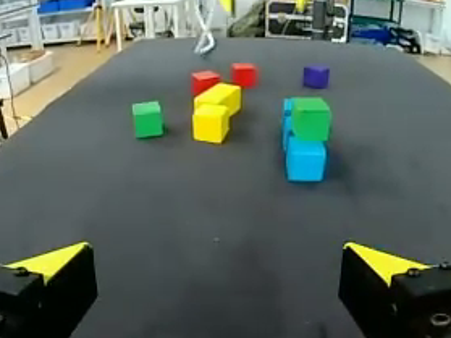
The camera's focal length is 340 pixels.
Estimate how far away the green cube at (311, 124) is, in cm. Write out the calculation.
Real size ≈ 3.9 cm
Edges: (311, 97), (311, 141)
Apparent size = 141 − 97 = 44 px
Distance from the camera = focal length × real size ÷ apparent size = 340 × 3.9 ÷ 44 = 30.1 cm
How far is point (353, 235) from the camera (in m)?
0.23
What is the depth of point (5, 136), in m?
1.38
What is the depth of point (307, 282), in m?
0.19
